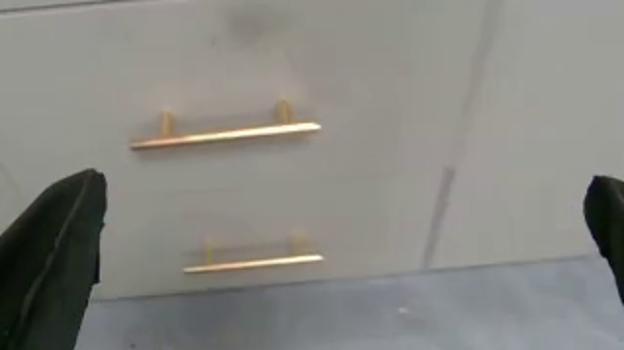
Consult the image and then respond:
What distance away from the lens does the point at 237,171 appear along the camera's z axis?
1.957ft

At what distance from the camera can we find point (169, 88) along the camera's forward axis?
0.50 m

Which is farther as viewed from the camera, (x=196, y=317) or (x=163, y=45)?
(x=196, y=317)

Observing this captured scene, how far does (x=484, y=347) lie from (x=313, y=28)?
55.6cm

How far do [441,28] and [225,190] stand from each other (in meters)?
0.26

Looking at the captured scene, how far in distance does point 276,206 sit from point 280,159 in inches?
3.17

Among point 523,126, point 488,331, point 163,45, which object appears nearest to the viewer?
point 163,45

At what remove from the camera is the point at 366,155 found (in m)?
0.60

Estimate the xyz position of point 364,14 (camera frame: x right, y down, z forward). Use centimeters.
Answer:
(3.7, -11.5, 46.5)

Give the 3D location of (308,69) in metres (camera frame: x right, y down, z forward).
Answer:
(-0.004, -0.081, 0.500)

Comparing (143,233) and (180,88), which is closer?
(180,88)

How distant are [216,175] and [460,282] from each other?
445 millimetres

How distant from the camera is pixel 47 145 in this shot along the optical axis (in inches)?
21.10

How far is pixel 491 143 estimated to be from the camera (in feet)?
1.99

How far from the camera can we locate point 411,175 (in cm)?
63.7

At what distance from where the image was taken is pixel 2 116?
50.3 centimetres

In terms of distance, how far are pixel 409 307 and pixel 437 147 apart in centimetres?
34.4

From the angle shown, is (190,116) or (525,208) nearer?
(190,116)

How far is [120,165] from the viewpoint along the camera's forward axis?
569 mm

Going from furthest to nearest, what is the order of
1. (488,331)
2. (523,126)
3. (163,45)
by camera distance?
(488,331) → (523,126) → (163,45)

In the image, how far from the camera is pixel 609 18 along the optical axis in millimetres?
496

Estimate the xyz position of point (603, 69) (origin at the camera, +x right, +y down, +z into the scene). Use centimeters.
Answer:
(24.5, -8.9, 54.2)

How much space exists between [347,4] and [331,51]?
0.04 m
